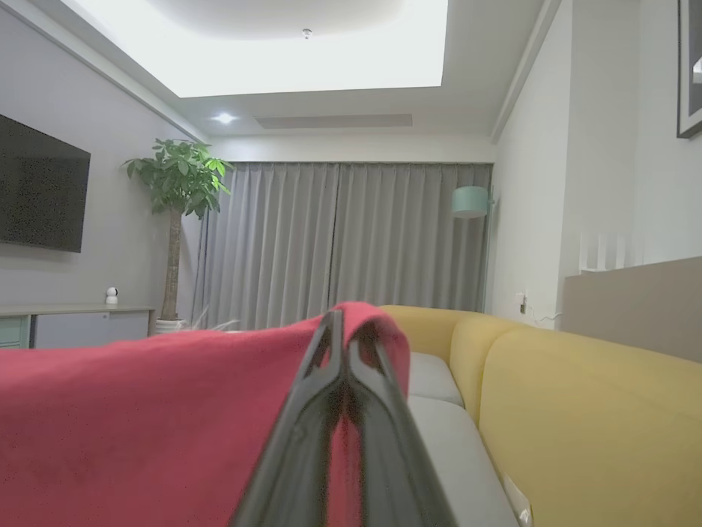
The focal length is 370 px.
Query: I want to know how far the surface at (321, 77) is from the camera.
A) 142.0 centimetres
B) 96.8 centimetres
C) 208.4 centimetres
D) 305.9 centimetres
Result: D)
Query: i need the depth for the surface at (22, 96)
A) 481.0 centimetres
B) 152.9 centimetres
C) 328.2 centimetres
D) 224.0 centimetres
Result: D)
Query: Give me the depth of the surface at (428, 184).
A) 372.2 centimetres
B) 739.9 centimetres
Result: A)
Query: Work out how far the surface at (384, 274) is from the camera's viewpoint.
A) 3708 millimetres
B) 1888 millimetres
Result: A)
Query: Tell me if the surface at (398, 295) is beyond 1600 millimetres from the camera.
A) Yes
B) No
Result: A)
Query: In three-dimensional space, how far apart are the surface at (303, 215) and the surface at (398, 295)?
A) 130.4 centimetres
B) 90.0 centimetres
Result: A)
